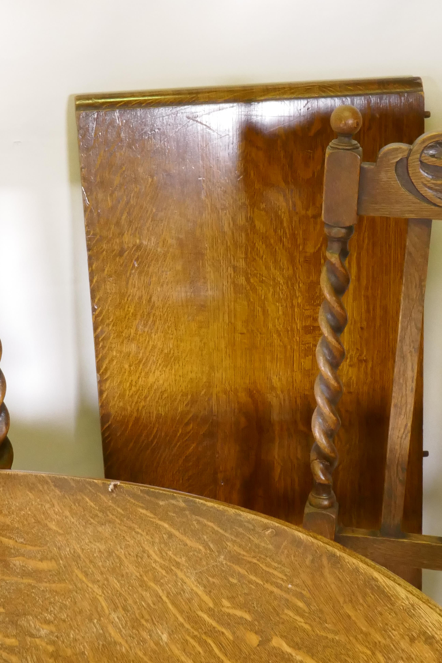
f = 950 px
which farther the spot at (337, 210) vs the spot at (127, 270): spot at (127, 270)
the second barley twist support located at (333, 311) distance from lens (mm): 1149
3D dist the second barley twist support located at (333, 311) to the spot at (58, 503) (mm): 396
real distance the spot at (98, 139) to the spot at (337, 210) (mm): 375
